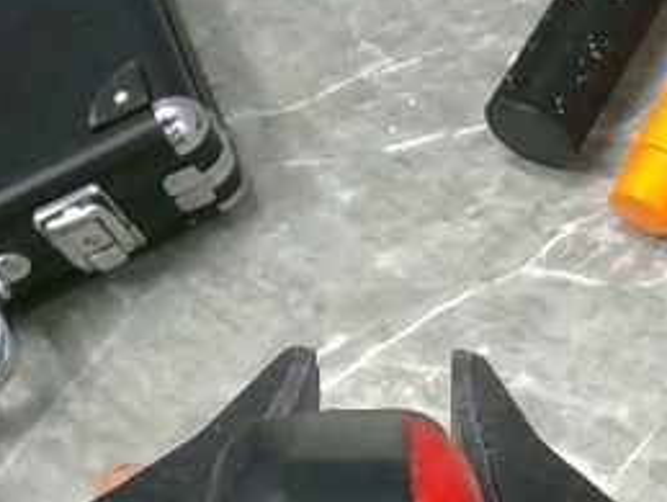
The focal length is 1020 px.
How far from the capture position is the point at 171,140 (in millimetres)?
378

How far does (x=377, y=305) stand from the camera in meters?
0.383

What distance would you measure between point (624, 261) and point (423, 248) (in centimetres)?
7.6

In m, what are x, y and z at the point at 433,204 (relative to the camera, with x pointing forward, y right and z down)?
(0.399, 0.040, -0.018)

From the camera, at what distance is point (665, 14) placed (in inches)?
16.23

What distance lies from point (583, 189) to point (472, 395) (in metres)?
0.271

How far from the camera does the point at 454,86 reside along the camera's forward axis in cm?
42.7

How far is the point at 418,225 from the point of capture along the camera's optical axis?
396 millimetres

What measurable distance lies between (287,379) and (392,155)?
288 millimetres

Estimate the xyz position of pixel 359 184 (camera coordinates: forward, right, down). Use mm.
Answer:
(415, 11, -27)

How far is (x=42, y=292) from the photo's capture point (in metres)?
0.418

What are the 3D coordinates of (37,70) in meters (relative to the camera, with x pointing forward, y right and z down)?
(0.410, -0.116, -0.071)

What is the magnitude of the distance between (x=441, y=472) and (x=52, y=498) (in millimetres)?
326

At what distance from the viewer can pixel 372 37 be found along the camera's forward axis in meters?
0.455

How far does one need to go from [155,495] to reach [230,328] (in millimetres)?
303

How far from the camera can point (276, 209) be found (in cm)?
41.9

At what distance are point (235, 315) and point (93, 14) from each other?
0.136 metres

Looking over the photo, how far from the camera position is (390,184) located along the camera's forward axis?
410 mm
